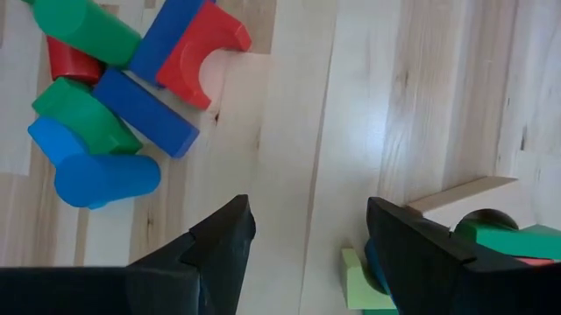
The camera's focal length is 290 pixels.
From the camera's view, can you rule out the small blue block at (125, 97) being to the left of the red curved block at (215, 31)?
no

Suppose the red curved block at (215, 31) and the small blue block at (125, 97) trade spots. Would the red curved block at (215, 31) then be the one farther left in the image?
yes

